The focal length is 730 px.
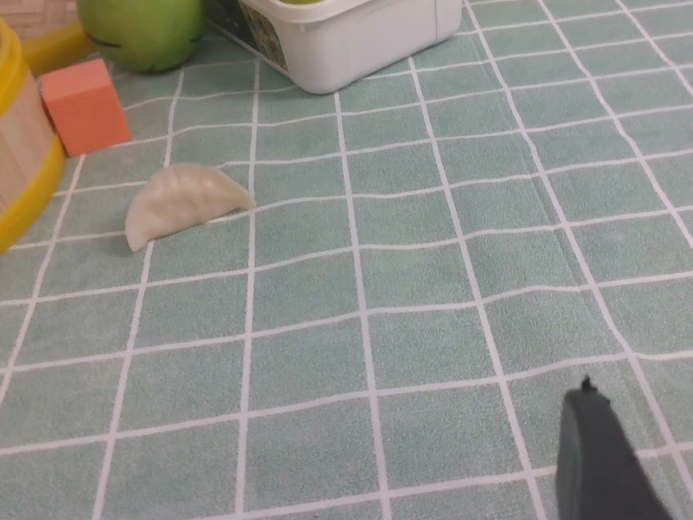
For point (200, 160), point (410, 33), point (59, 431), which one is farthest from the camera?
point (410, 33)

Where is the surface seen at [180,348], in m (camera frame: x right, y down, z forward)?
(-0.067, 0.036, 0.298)

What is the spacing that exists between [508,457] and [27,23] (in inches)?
16.74

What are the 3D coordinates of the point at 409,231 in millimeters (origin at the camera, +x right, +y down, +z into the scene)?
(29, -13, 332)

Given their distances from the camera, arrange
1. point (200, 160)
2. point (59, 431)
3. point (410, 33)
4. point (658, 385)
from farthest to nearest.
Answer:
point (410, 33) > point (200, 160) > point (59, 431) > point (658, 385)

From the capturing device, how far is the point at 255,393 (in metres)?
0.28

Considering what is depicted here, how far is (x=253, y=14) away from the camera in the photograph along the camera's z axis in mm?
431

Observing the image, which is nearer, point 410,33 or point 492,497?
point 492,497

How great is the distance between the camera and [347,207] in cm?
35.1

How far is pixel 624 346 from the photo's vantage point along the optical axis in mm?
268

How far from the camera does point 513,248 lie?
315 millimetres

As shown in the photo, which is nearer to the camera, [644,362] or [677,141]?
[644,362]

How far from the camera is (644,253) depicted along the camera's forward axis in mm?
302

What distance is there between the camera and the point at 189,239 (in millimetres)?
350

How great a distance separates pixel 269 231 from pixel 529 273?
12.2 cm

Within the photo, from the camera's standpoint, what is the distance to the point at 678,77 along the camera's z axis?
1.298ft

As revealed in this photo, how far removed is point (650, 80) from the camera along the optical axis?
398 mm

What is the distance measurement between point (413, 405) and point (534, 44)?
271 millimetres

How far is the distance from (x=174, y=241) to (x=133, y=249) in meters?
0.02

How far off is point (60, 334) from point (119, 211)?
8.1 centimetres

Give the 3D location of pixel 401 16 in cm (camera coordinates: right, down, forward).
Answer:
(3.2, -14.0, 42.0)

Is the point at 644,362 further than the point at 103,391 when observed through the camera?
No

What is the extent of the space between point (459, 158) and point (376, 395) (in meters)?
0.15
